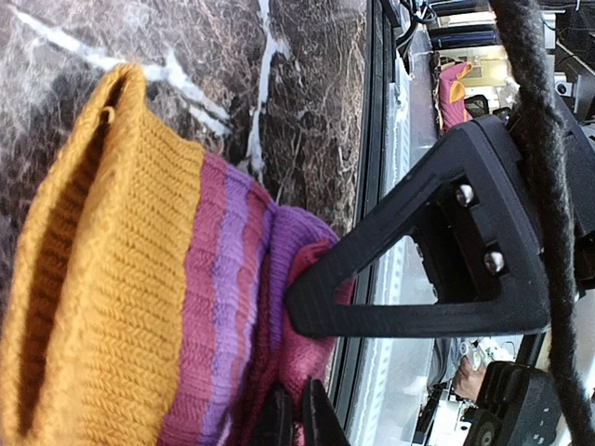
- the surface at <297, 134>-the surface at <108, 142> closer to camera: surface at <108, 142>
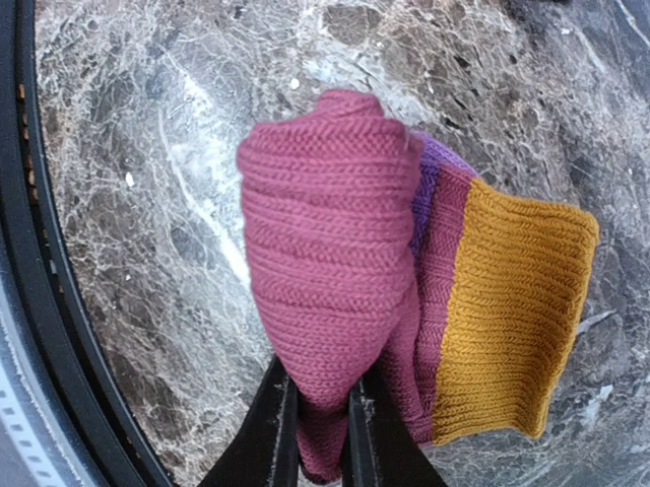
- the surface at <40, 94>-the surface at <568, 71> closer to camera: surface at <568, 71>
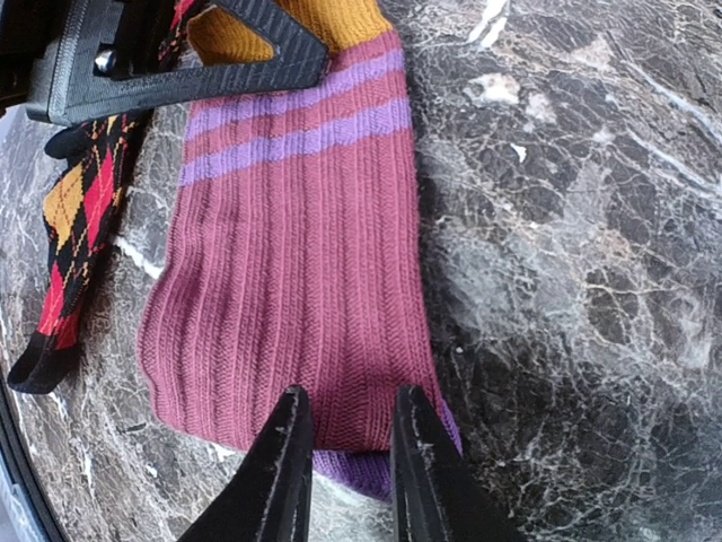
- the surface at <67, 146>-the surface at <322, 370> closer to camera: surface at <322, 370>
